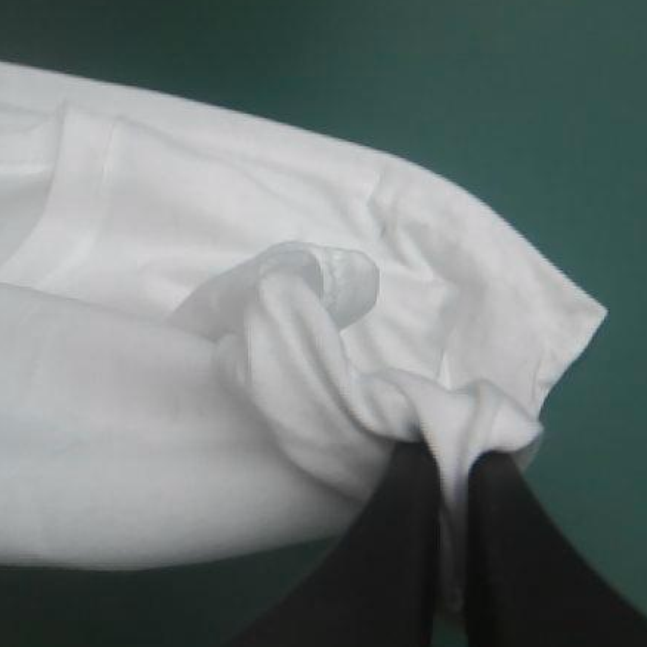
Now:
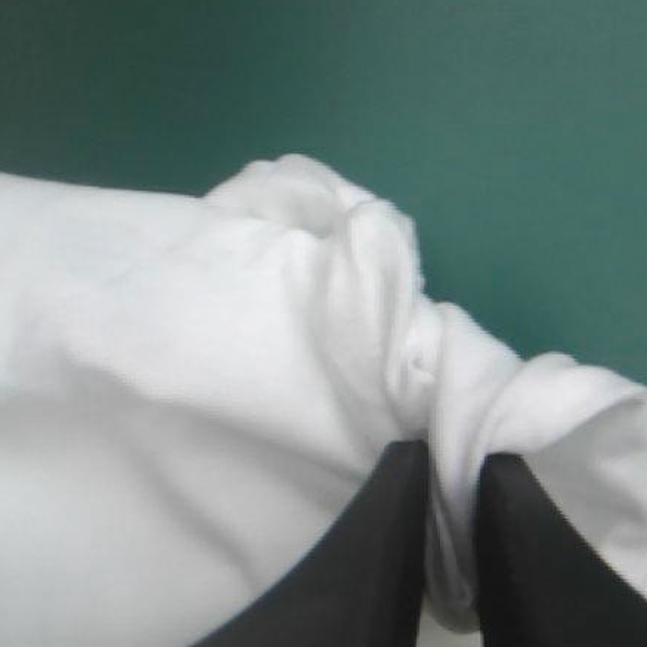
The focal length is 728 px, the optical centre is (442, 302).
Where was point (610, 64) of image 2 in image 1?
[517, 64]
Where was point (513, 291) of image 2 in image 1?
[466, 174]
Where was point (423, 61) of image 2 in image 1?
[419, 59]
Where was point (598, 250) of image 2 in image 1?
[512, 153]
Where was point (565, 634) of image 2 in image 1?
on the gripper
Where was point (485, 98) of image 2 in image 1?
[452, 78]
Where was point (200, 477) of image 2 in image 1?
[303, 233]
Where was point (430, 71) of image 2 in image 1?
[423, 64]
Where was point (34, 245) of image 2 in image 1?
[219, 124]
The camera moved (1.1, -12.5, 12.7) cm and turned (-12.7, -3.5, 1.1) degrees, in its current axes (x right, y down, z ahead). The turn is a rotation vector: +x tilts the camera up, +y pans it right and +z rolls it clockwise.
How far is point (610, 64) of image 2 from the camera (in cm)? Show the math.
Same point in image 1: (517, 64)
Lens distortion: small
Without the rotation = (517, 64) rotated by (12.7, 3.5, -1.1) degrees = (566, -137)
Disparity in y = -137 - 64 = -201 px
Pixels from centre = -137 - 302 = -439 px
Depth = (focal length * move down - pixels from centre * move ahead) / disparity = (728 * (-12.5) - (-439) * 12.7) / (-201) = (-9100 - (-5575.3)) / (-201) = -3524.7 / (-201) = 17.5 cm
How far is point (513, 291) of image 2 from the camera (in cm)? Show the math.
Same point in image 1: (466, 174)
Lens distortion: small
Without the rotation = (466, 174) rotated by (12.7, 3.5, -1.1) degrees = (510, -4)
Disparity in y = -4 - 291 = -295 px
Pixels from centre = -4 - 302 = -306 px
Depth = (focal length * move down - pixels from centre * move ahead) / disparity = (728 * (-12.5) - (-306) * 12.7) / (-295) = (-9100 - (-3886.2)) / (-295) = -5213.8 / (-295) = 17.7 cm
